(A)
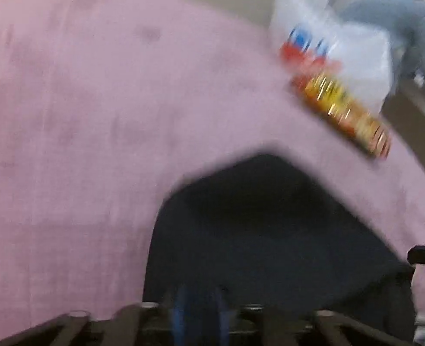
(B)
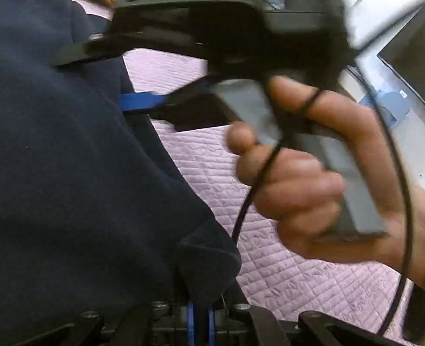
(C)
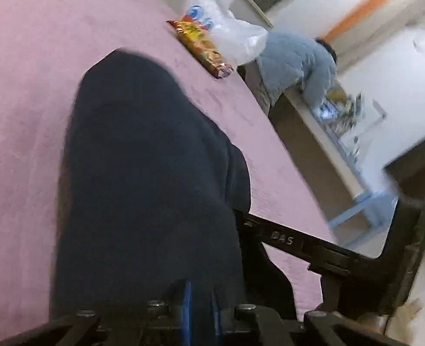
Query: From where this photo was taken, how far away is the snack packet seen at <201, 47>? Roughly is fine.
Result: 0.97m from the camera.
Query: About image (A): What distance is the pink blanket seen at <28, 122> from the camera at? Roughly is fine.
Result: The pink blanket seen at <28, 122> sits about 0.27m away.
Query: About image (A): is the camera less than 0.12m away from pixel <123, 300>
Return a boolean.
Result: false
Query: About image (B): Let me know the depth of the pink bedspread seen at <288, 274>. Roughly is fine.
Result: Maybe 0.31m.
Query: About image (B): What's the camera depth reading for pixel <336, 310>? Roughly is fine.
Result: It's 0.31m away.
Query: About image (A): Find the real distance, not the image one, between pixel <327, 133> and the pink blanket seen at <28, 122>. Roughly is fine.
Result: The distance is about 0.53m.
